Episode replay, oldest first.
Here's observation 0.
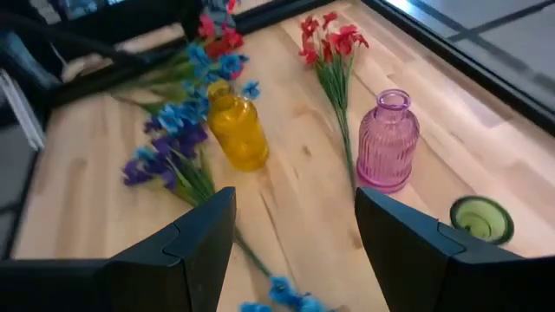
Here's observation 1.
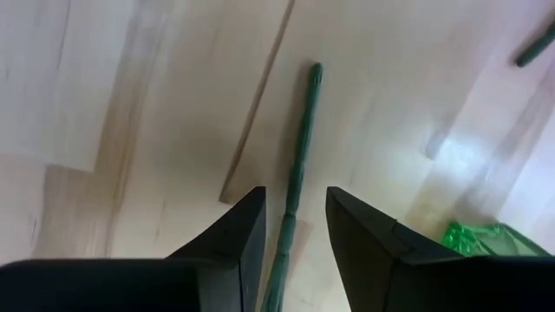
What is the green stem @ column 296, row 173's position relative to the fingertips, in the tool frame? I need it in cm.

0.2 centimetres left / 0.9 centimetres up / 0.7 centimetres forward.

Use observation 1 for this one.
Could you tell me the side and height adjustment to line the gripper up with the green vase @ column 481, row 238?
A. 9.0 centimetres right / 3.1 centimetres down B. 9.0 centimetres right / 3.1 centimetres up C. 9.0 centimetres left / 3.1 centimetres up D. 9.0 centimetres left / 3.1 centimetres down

A

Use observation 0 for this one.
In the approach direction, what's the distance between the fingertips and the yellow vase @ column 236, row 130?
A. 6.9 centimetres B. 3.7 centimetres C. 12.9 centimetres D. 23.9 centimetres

D

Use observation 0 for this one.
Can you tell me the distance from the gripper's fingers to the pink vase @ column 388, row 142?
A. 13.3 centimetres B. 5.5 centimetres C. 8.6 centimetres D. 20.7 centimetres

D

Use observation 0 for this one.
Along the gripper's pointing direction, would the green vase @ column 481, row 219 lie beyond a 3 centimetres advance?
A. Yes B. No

A

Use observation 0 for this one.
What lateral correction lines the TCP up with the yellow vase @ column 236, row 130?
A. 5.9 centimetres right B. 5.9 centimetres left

B

